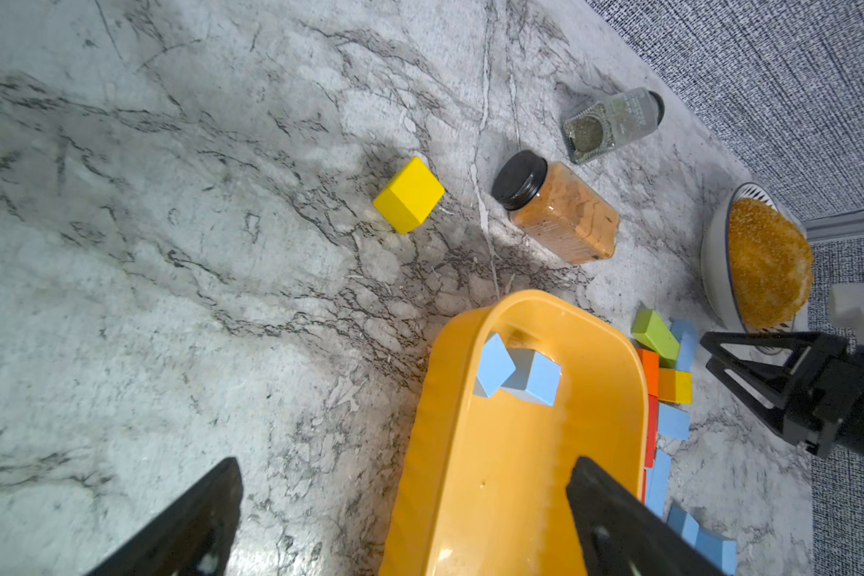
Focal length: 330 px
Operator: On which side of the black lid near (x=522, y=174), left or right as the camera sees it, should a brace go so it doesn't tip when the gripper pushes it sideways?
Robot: right
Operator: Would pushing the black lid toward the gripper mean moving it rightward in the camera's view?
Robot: no
